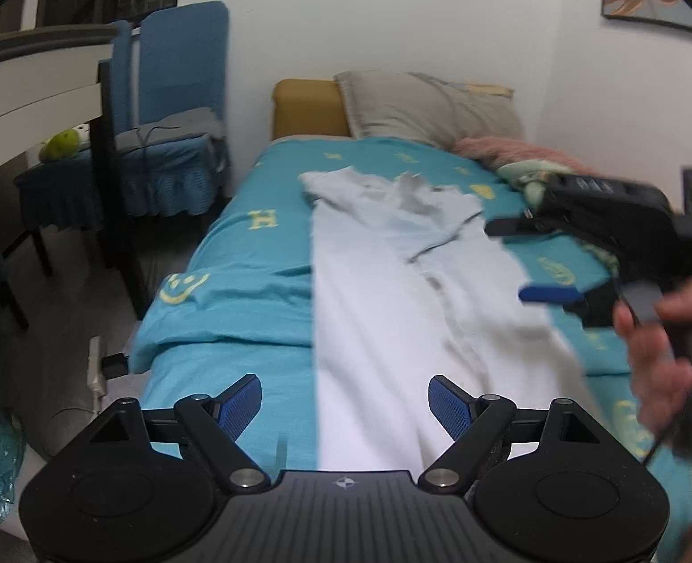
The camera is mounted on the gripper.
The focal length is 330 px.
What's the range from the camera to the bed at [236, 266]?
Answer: Around 14.6 in.
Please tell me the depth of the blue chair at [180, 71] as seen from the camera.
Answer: Around 36.9 in.
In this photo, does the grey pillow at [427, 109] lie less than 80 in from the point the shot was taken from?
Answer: Yes.
